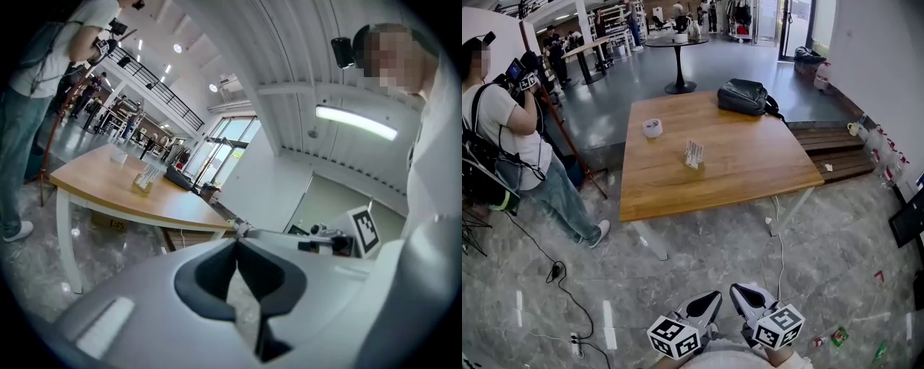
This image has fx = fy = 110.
Ranking the point at x=303, y=210 and the point at x=144, y=242 by depth, the farther comes out as the point at x=303, y=210.
The distance from the camera to the point at x=293, y=142 exceeds that to the point at x=304, y=99 by 1.2 meters.
Of the point at x=177, y=246 and the point at x=284, y=192, the one nearer the lens is the point at x=177, y=246.
The Euclidean distance from the point at x=304, y=99 to the point at x=196, y=96 measures 6.0 meters.
The point at x=196, y=96 appears at a camera distance of 5.0 meters.
The actual distance between the point at x=144, y=242 and the point at x=293, y=142 is close to 3.5 meters.
